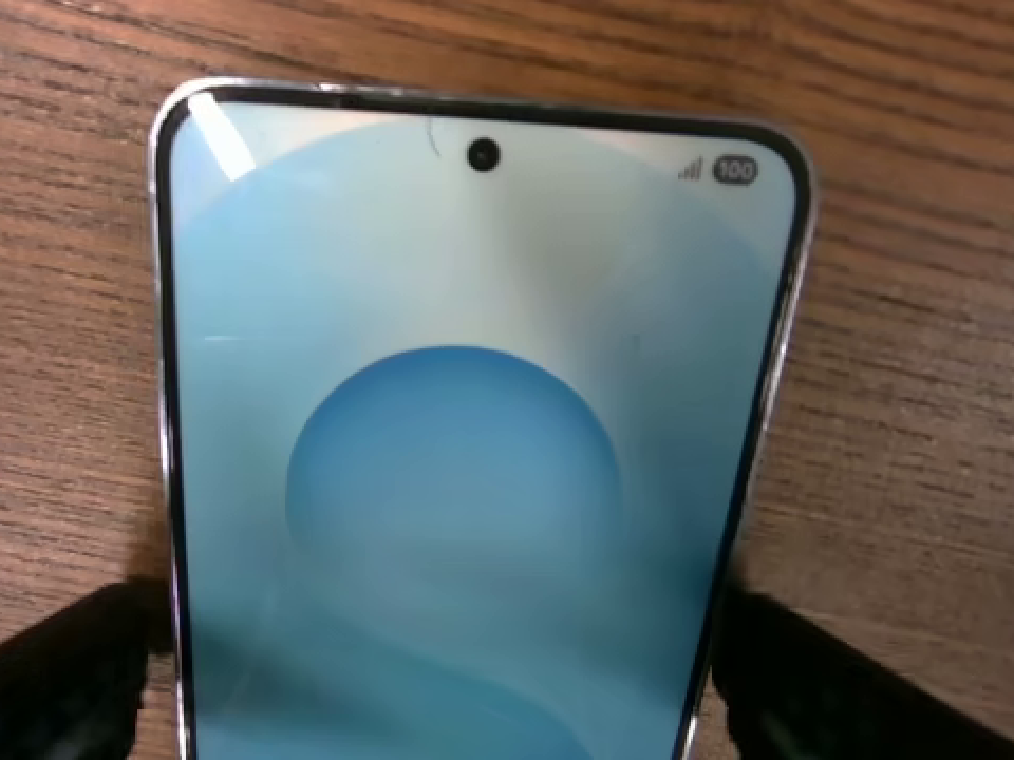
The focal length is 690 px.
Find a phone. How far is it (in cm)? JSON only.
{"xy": [476, 283], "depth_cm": 7.9}
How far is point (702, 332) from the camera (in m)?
0.082
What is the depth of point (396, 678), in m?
0.095
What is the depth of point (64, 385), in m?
0.088
